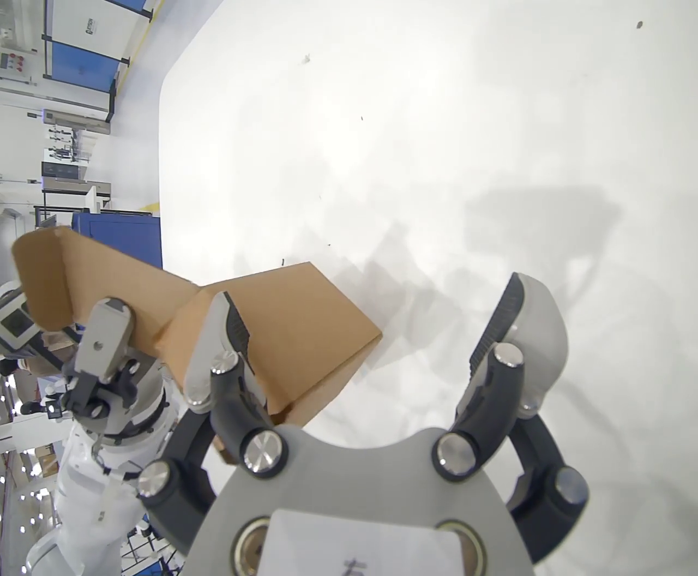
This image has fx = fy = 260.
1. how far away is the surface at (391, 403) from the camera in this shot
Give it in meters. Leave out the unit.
0.211
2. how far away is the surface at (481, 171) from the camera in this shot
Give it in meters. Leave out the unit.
0.162
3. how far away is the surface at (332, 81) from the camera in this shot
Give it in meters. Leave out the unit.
0.235
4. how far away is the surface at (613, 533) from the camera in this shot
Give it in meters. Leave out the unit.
0.124
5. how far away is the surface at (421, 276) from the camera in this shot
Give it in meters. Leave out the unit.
0.190
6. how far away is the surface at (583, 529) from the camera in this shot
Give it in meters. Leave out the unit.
0.133
